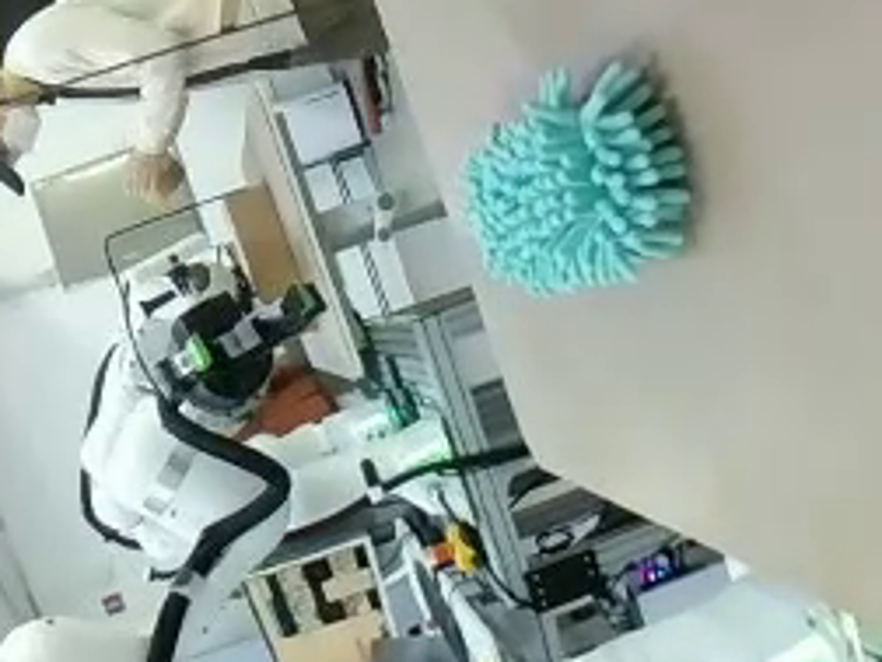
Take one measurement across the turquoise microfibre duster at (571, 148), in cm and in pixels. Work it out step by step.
Physical size ≈ 11.7 cm
Edges: (558, 71), (596, 284)
Apparent size = √((596 - 558)² + (284 - 71)²) = 216 px
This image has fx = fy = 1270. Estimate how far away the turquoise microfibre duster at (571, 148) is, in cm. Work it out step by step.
Depth = focal length · physical size / apparent size = 1270 · 11.7 / 216 = 68.8 cm
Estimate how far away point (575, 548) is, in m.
2.374
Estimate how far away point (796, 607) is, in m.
0.959
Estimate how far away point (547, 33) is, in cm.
71.2
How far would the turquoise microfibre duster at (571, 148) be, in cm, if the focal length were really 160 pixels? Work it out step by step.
Depth = focal length · physical size / apparent size = 160 · 11.7 / 216 = 8.7 cm
